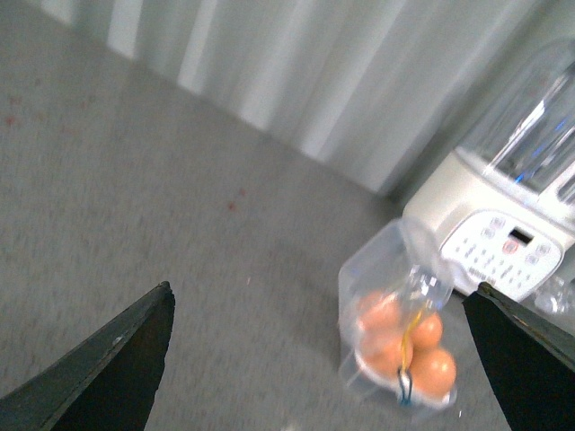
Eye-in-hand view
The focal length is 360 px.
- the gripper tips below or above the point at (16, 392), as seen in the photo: Above
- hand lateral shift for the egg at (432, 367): Right by 109 mm
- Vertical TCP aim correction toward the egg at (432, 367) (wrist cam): Down
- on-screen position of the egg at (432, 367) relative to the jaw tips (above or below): Below
